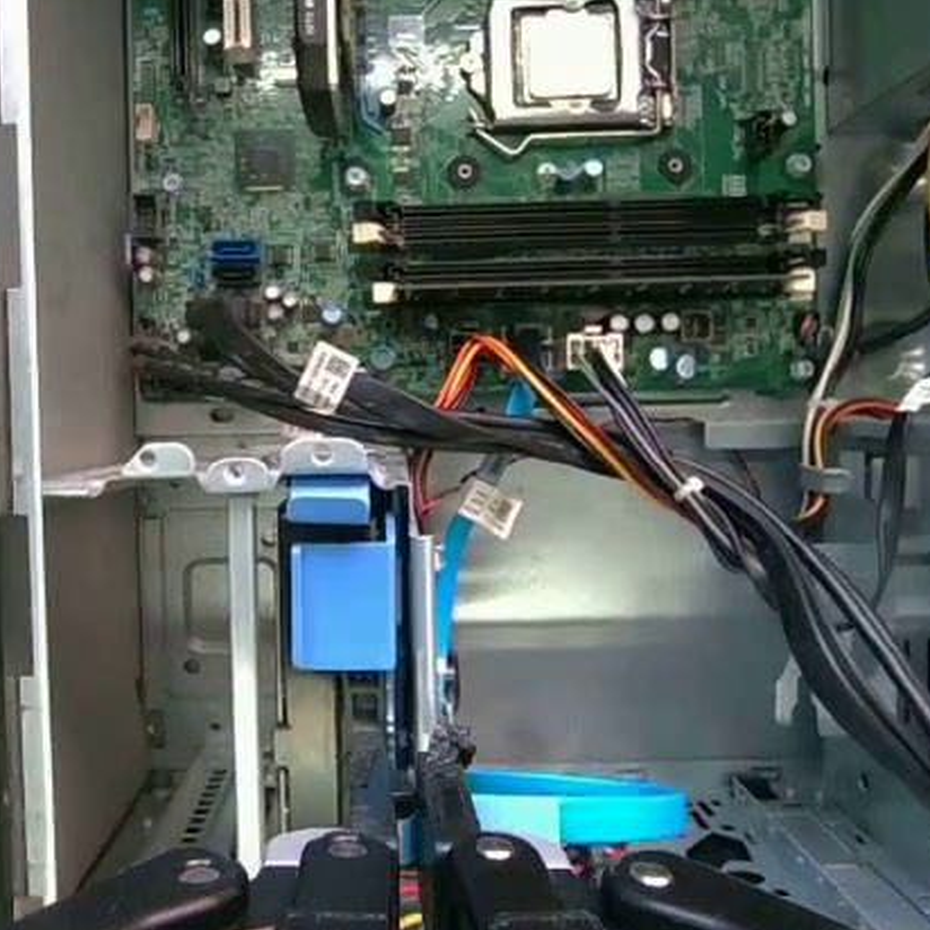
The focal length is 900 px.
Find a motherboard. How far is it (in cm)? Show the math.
Position in the image: (443, 111)
Opposite edges: (134, 141), (816, 141)
Size in pixels = 816 - 134 = 682 px
Actual size ≈ 24.4 cm
Distance = focal length · actual size / size in pixels = 900 · 24.4 / 682 = 32.2 cm
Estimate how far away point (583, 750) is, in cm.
34.1
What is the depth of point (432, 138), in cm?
31.9
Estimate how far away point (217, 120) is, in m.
0.322
